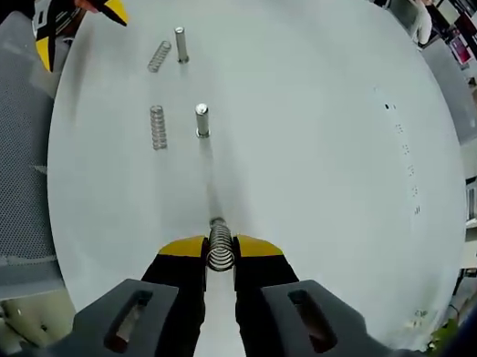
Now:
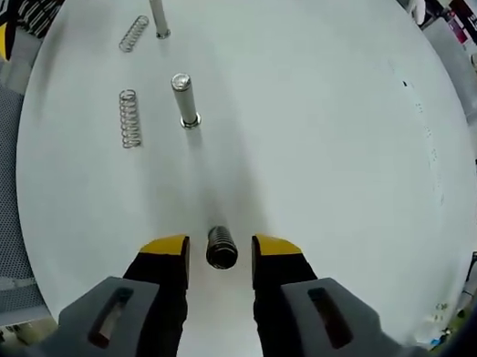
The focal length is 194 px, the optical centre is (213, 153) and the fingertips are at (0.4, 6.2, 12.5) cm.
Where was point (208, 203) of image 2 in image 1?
[212, 205]
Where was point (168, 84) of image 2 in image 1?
[189, 106]
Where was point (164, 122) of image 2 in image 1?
[183, 132]
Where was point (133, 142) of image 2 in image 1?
[161, 145]
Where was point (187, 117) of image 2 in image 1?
[201, 129]
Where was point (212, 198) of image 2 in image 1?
[216, 200]
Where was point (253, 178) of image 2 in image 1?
[248, 185]
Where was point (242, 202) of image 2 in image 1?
[239, 205]
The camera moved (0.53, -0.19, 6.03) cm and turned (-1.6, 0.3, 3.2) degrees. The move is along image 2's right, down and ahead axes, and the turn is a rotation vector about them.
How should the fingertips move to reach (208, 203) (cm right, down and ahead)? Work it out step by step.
Match in image 1: (212, 205)
Lens distortion: small
Corrected for the turn = (212, 205) rotated by (1.6, -0.3, -3.2) degrees = (214, 199)
Disparity in x = 214 − 208 = 6 px, too small to triangulate
Estimated depth ≈ 14.2 cm
Right of the camera = (x − centre x) × depth / focal length = (208 − 213) × 14.2 / 194 = -0.4 cm
Down from the camera = (y − centre y) × depth / focal length = (203 − 153) × 14.2 / 194 = 3.7 cm
From the fingertips = (right, down, depth) − fingertips = (-0.4, 3.7, 14.2) − (0.4, 6.2, 12.5) = (-0.8, -2.5, 1.7) cm
Would the fingertips close on that exact spot? no
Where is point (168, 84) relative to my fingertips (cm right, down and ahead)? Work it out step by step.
Match in image 1: (189, 106)
Lens distortion: too large to triangulate
Estimated depth ≈ 16.7 cm
Right of the camera ≈ -4.2 cm
Down from the camera ≈ -6.4 cm
From the fingertips = (right, down, depth) − fingertips = (-4.2, -6.4, 16.7) − (0.4, 6.2, 12.5) = (-4.6, -12.6, 4.2) cm
Would the fingertips close on that exact spot? no
